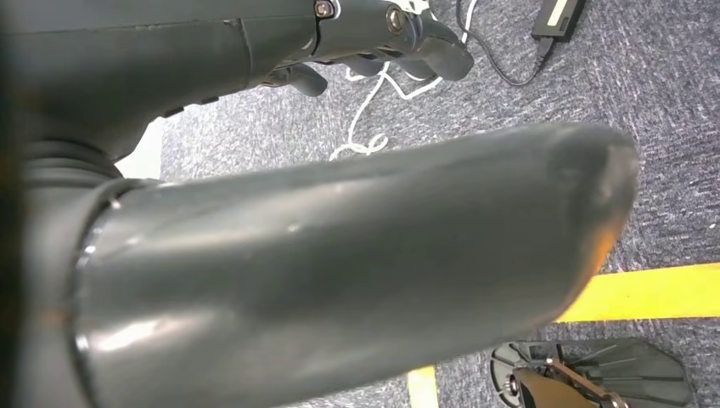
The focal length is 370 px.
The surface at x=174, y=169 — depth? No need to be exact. Approximately 119 cm.
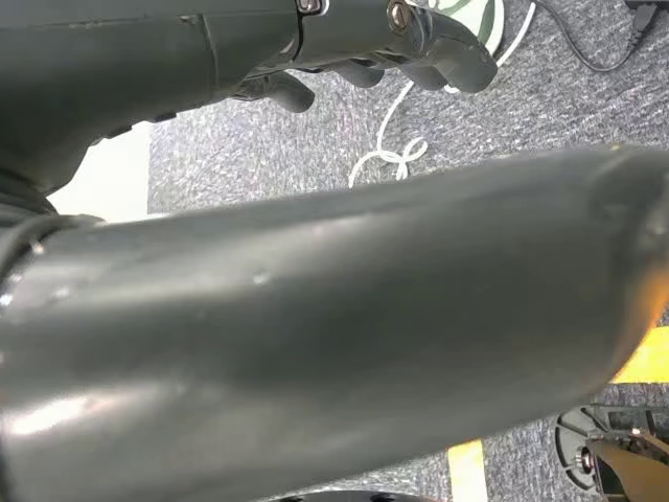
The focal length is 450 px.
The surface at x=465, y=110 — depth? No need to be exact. Approximately 61 cm.
